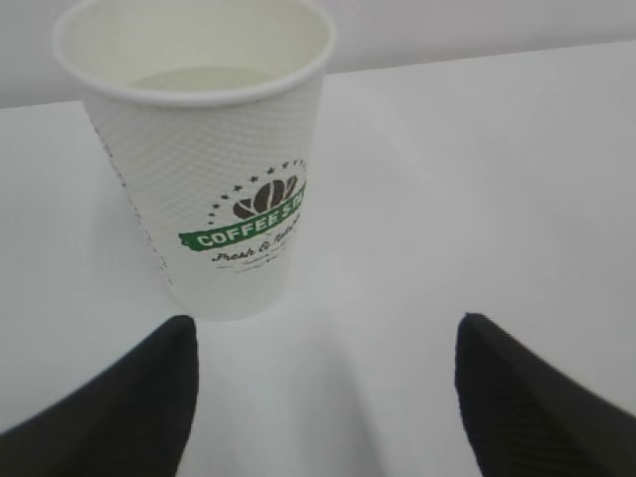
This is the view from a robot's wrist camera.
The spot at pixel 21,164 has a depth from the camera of two hundred eighty-seven millimetres.
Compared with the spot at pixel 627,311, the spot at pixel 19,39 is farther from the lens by one hundred four millimetres.
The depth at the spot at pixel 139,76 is one hundred eighty-seven millimetres.
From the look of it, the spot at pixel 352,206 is two hundred seventy millimetres from the camera.
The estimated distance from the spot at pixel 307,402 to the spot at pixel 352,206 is one hundred seventeen millimetres.
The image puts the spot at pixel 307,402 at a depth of one hundred eighty-six millimetres.
